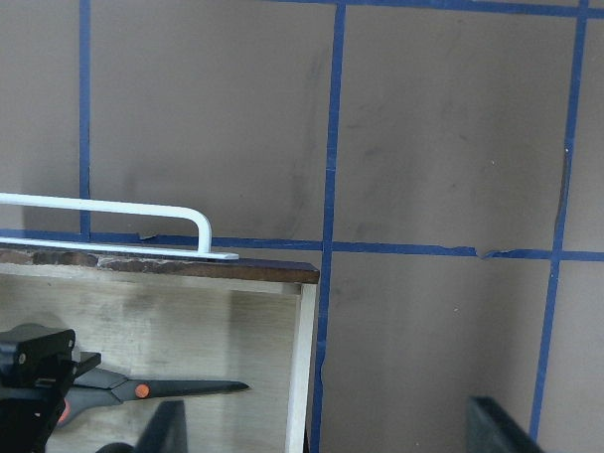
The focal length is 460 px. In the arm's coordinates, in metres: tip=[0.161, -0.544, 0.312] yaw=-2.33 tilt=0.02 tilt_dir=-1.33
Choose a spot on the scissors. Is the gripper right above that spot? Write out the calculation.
Scissors: at (97, 387)
Spot straight below the gripper: (304, 308)
Error right in the image ≈ -0.157 m
Error up in the image ≈ -0.067 m
Image right, in the arm's axes = (cos(yaw), sin(yaw)) = (cos(-2.33), sin(-2.33)) = (-0.688, -0.725)
Image up, in the arm's axes = (-sin(yaw), cos(yaw)) = (0.725, -0.688)
Move = error right × image right + error up × image up = -0.157 × (-0.688, -0.725) + (-0.067) × (0.725, -0.688) = (0.059, 0.160) m
Goal = tip + move = (0.161, -0.544) + (0.059, 0.160) = (0.220, -0.384) m
Distance to move = √(0.059² + 0.160²) = 0.171 m
Lined up (within 0.02 m)? 0.171 ≥ 0.02, so no
